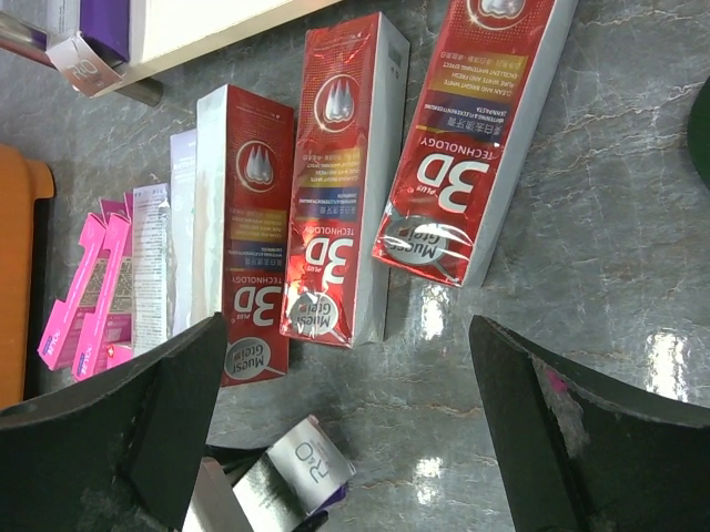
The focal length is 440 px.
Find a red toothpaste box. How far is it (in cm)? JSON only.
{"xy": [499, 47], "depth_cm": 21.2}
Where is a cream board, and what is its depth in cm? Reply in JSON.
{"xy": [173, 32], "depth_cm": 30.2}
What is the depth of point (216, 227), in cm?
27.8
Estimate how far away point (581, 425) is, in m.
0.078
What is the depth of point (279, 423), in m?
0.324
